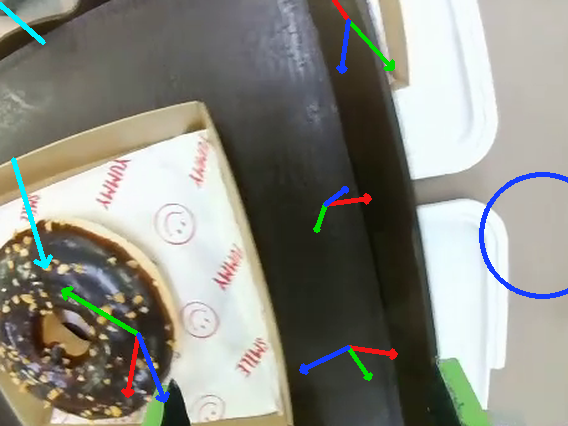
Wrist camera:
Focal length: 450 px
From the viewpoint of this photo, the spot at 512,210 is 15.2 inches away.
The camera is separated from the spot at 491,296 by 15.2 inches.
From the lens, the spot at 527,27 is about 13.3 inches away.
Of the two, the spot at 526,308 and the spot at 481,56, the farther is the spot at 526,308.
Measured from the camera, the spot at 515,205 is 15.1 inches away.
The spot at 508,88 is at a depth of 14.0 inches.
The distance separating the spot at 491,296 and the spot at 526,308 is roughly 2.5 inches.
